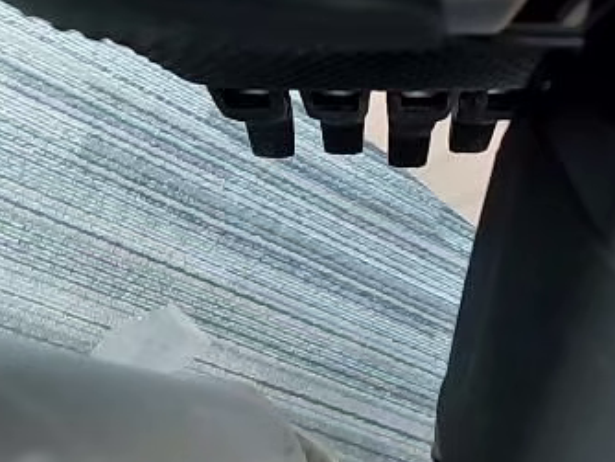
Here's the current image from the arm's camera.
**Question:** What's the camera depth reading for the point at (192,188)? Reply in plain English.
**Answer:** Measured from the camera, the point at (192,188) is 0.503 m away.

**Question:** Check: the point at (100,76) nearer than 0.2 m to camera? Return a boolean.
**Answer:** false

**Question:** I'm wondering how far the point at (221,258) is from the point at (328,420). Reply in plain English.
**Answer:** Measured in 3D, the distance from the point at (328,420) to the point at (221,258) is 0.174 m.

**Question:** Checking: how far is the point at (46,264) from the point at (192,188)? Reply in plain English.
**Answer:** As the crow flies, the point at (46,264) to the point at (192,188) is 0.126 m.

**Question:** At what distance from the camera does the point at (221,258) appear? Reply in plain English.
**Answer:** From the viewpoint of this photo, the point at (221,258) is 0.498 m away.

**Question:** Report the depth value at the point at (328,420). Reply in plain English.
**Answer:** From the lens, the point at (328,420) is about 0.497 m away.

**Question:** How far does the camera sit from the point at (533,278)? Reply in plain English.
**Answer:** Seen from the camera, the point at (533,278) lies at a depth of 0.054 m.

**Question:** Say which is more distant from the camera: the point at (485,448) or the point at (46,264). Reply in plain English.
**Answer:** Of the two, the point at (485,448) and the point at (46,264), the farther is the point at (46,264).

